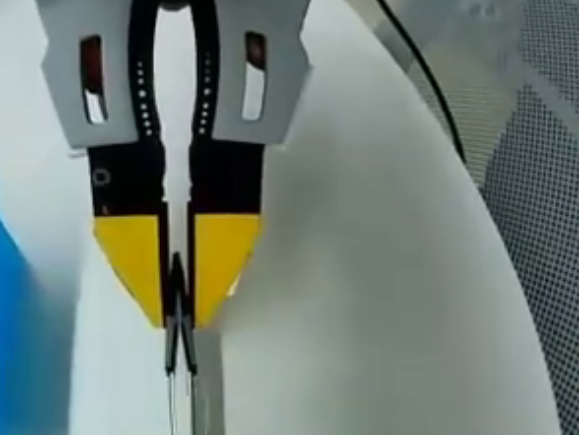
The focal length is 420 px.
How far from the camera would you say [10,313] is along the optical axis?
13.8 centimetres

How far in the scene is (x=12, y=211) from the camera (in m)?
0.178

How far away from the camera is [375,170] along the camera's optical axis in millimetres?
227

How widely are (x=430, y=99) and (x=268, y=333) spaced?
0.828ft

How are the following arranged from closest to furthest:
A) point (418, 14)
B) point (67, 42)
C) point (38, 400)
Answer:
point (67, 42) < point (38, 400) < point (418, 14)

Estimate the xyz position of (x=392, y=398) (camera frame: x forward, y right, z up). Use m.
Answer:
(0.150, 0.044, -0.068)

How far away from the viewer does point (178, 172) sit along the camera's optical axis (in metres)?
0.206

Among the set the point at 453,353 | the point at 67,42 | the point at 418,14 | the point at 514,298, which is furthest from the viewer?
the point at 418,14

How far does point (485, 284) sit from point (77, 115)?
0.623 feet

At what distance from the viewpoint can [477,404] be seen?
153 millimetres

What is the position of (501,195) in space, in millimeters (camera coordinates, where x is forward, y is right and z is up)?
(275, 154, 22)

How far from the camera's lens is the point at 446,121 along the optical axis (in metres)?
0.307

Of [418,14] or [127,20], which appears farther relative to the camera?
[418,14]

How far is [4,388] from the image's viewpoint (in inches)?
4.79

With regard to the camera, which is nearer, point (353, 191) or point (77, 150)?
point (77, 150)

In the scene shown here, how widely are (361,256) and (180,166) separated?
100 mm

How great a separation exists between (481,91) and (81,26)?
0.283m

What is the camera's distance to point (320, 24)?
0.339m

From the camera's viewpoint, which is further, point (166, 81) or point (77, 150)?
point (166, 81)

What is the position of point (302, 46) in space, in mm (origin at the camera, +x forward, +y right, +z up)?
(119, 6, 52)

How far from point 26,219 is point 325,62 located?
22.8 centimetres

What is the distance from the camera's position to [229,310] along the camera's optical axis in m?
0.162

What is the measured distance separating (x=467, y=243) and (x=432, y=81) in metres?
0.172
